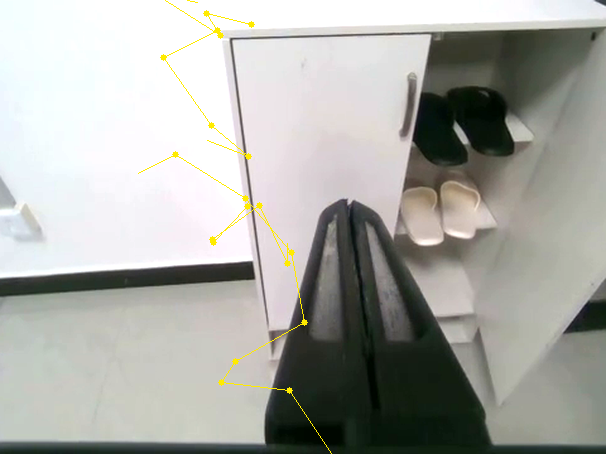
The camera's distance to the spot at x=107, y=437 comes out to 0.84 meters.
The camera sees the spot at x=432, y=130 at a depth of 0.67 meters.
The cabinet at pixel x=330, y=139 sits 0.57 meters from the camera.
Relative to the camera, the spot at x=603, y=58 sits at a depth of 0.52 meters.
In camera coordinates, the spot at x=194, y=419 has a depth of 0.90 meters.
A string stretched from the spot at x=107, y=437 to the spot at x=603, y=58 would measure 1.06 meters.
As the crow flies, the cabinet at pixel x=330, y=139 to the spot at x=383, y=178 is 0.11 meters.
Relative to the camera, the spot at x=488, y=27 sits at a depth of 0.48 meters.
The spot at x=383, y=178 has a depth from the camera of 0.63 meters.
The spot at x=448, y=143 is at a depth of 0.65 meters.
